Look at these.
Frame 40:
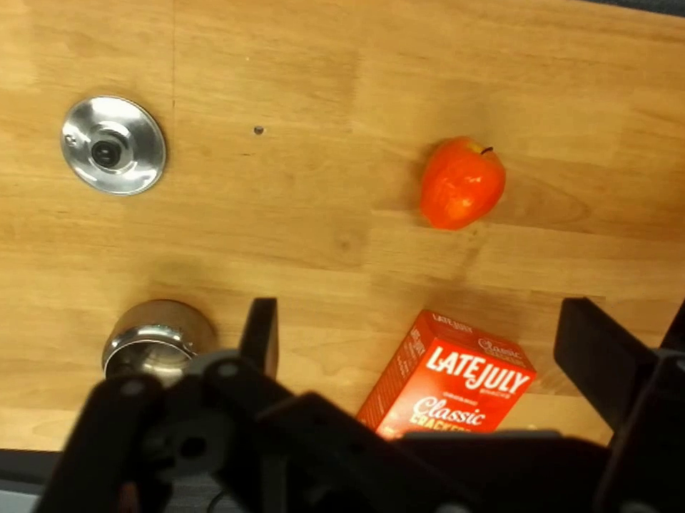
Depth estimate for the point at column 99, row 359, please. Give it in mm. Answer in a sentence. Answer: The camera is 604 mm from the point at column 99, row 359.
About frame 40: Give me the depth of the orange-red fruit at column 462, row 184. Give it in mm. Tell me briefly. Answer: About 468 mm from the camera.
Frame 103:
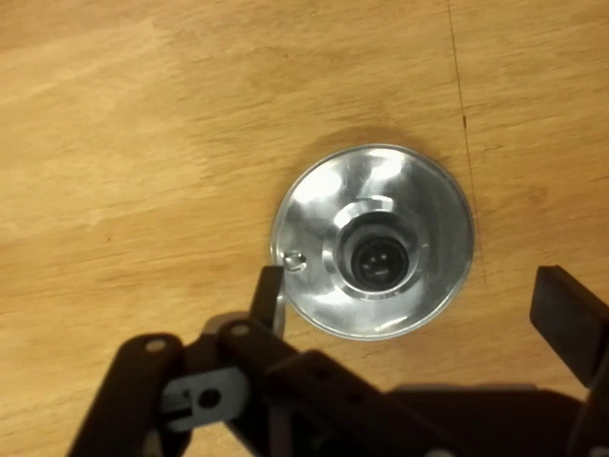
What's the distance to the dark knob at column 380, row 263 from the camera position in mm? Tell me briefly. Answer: Close to 196 mm.
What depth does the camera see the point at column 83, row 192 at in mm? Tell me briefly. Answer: Close to 215 mm.
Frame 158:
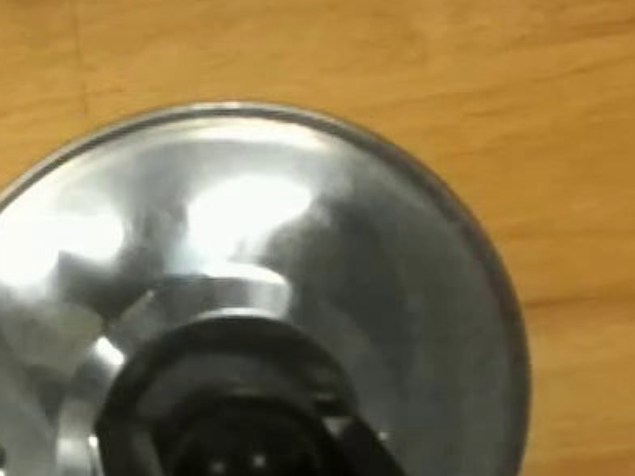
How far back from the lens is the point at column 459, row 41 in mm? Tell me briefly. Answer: Roughly 310 mm from the viewpoint.
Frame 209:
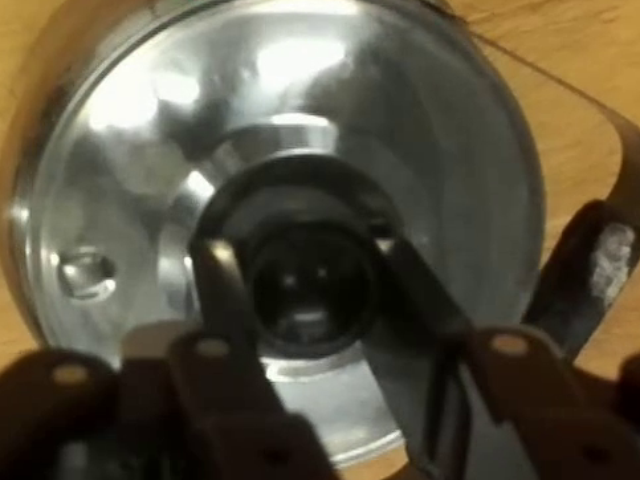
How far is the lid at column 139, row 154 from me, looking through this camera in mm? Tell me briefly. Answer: 171 mm from the camera.
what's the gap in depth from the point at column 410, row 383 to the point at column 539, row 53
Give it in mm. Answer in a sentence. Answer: The point at column 539, row 53 is 112 mm farther back.
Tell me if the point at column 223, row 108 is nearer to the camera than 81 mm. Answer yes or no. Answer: no
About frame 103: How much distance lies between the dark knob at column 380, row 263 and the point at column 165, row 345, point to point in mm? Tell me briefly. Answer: Roughly 110 mm in a straight line.
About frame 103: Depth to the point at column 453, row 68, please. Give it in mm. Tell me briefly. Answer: About 203 mm.
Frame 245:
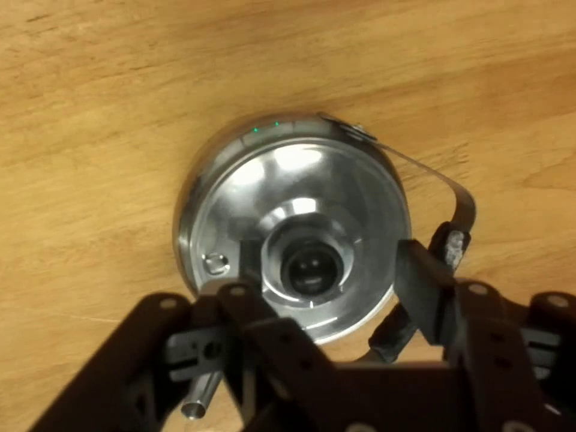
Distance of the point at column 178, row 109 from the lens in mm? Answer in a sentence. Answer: That's 234 mm.
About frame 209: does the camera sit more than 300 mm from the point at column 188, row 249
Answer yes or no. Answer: no
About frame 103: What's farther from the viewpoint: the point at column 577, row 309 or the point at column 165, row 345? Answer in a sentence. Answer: The point at column 577, row 309 sits farther back.
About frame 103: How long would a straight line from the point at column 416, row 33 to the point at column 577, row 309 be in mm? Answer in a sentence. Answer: I get 132 mm.
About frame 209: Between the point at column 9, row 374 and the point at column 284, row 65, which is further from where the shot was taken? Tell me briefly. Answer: Farther: the point at column 284, row 65
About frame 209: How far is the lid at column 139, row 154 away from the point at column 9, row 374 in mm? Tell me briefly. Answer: Best guess: 65 mm.
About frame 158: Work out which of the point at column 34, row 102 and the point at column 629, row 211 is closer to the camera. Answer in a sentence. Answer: The point at column 34, row 102 is the nearer one.
